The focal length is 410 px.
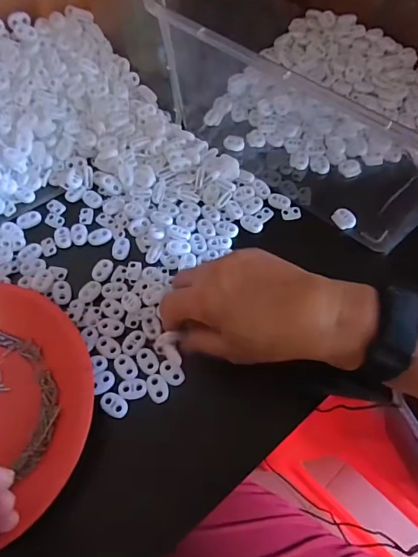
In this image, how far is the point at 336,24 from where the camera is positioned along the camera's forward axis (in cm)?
49.0

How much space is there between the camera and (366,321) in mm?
255

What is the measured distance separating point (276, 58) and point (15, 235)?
0.35 meters

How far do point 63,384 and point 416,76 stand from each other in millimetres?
488

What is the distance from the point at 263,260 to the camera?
290 mm

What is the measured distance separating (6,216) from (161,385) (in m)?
0.23

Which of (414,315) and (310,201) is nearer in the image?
(414,315)

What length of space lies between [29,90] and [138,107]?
0.11 metres

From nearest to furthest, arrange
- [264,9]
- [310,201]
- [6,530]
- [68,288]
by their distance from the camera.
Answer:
1. [6,530]
2. [68,288]
3. [310,201]
4. [264,9]

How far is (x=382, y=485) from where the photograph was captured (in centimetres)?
58.4

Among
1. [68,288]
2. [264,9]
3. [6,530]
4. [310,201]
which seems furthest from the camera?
[264,9]

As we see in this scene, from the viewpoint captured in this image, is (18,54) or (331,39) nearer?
(18,54)

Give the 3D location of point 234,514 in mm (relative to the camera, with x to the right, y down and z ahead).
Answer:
(23, 209, 361)

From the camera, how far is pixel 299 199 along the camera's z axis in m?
0.41

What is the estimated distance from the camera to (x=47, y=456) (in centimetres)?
29.4

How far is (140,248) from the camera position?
38.5 centimetres

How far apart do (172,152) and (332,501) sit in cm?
71.2

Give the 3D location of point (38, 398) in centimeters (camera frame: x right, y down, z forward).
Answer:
(-13.4, 9.4, 32.0)

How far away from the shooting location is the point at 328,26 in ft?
1.61

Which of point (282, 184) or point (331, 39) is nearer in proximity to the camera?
point (282, 184)

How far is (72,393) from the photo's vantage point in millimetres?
308

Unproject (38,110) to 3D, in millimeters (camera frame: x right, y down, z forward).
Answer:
(-171, -169, 410)

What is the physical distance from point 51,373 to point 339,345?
0.22m
